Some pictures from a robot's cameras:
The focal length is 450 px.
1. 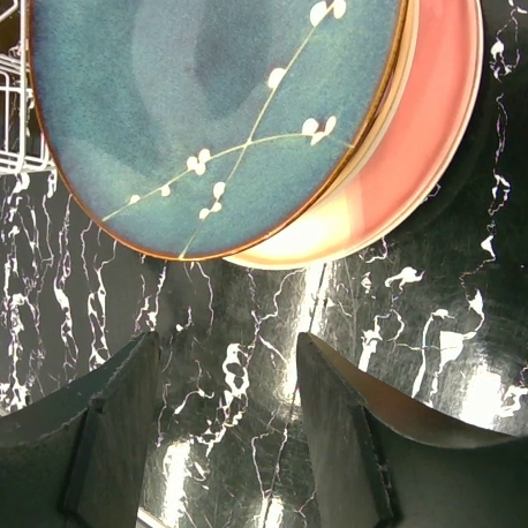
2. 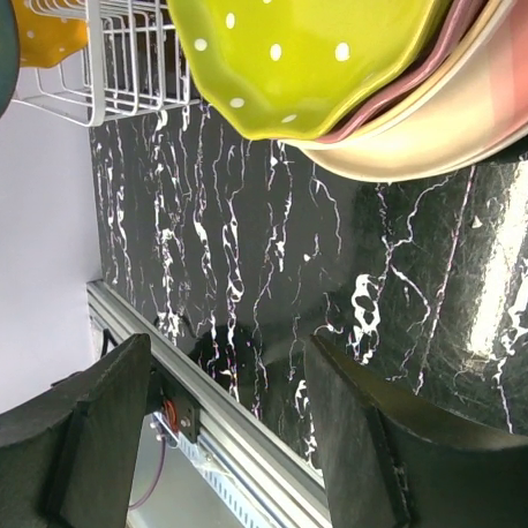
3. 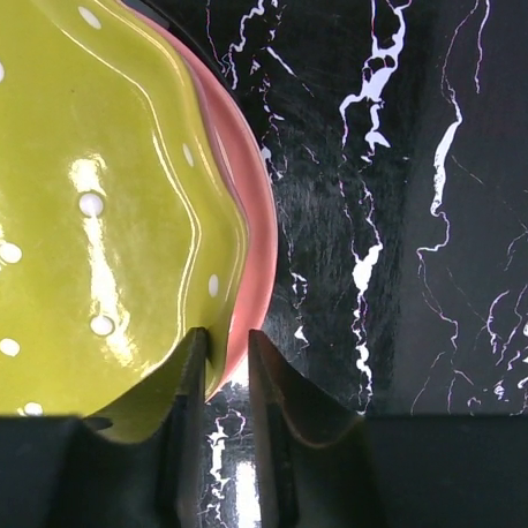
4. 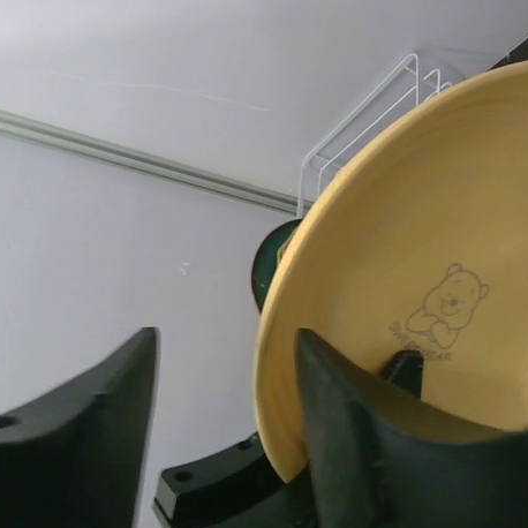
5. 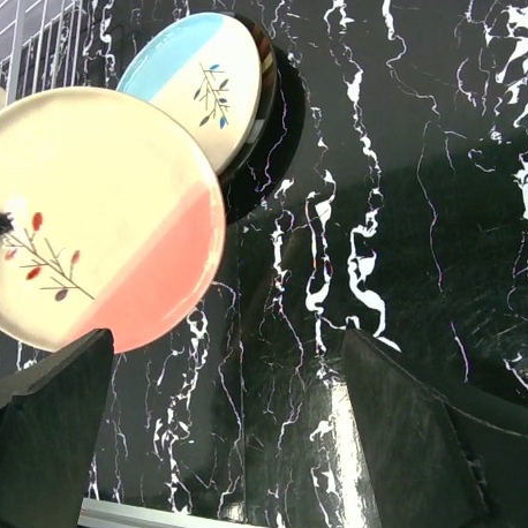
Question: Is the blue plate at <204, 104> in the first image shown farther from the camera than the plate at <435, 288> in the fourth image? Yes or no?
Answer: yes

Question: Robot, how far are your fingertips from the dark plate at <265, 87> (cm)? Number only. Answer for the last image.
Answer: 32

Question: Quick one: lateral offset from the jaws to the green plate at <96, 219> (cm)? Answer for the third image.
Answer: left 4

